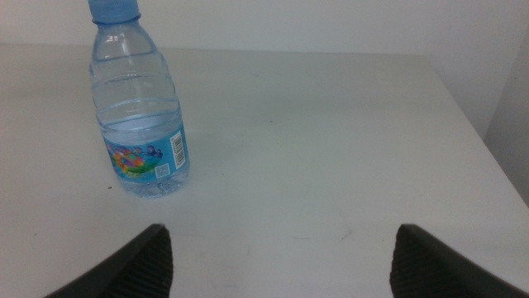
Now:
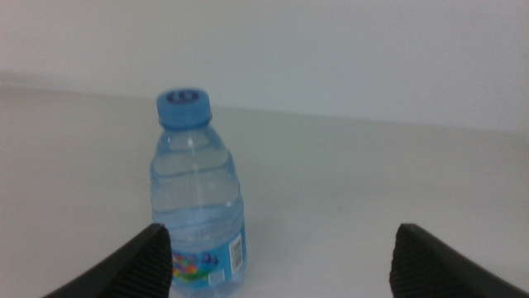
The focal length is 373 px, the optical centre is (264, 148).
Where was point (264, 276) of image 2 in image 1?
[207, 174]
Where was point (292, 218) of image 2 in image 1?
[230, 131]
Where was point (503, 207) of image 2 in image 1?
[408, 110]
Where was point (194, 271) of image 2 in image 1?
[141, 164]
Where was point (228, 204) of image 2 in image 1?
[166, 100]
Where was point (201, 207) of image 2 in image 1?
[140, 101]
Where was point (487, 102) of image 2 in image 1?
[398, 28]
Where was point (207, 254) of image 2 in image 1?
[151, 146]
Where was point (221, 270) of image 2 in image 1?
[166, 163]
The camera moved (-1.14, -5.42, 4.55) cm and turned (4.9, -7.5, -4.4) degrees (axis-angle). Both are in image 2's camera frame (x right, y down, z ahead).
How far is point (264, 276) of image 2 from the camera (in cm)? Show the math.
Same point in image 1: (207, 174)
Lens distortion: small
Without the rotation = (207, 174) rotated by (-4.9, 7.5, 4.4) degrees = (253, 203)
Disparity in y = 203 - 276 = -73 px
Pixels from centre = 203 - 148 = 55 px
Depth = (focal length * move down - pixels from centre * move ahead) / disparity = (373 * (-5.42) - 55 * 4.55) / (-73) = (-2021.66 - 250.25) / (-73) = -2271.91 / (-73) = 31.1 cm
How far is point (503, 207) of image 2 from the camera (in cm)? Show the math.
Same point in image 1: (408, 110)
Lens distortion: small
Without the rotation = (408, 110) rotated by (-4.9, 7.5, 4.4) degrees = (468, 154)
Disparity in y = 154 - 207 = -53 px
Pixels from centre = 154 - 148 = 6 px
Depth = (focal length * move down - pixels from centre * move ahead) / disparity = (373 * (-5.42) - 6 * 4.55) / (-53) = (-2021.66 - 27.3) / (-53) = -2048.96 / (-53) = 38.7 cm
